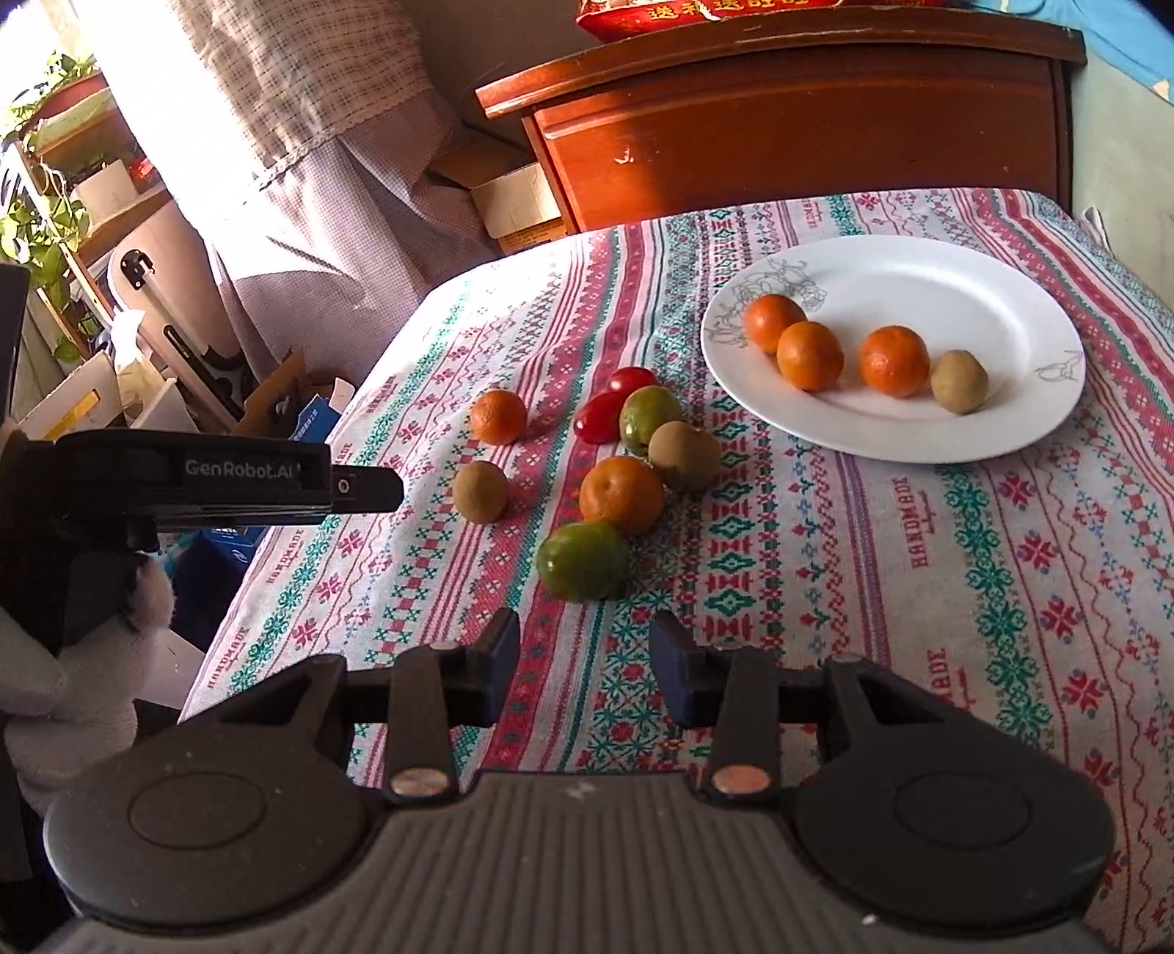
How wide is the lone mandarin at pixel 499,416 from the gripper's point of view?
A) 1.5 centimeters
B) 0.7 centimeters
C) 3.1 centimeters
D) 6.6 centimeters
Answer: C
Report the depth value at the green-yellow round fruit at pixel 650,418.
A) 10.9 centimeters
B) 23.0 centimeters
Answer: B
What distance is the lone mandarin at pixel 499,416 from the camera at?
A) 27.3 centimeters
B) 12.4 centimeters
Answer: A
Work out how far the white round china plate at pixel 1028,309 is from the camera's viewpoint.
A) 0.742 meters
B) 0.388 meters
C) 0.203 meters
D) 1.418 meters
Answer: C
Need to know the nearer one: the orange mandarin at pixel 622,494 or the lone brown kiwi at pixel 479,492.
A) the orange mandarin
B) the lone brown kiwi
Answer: A
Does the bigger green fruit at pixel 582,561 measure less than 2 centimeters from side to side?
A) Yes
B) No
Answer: B
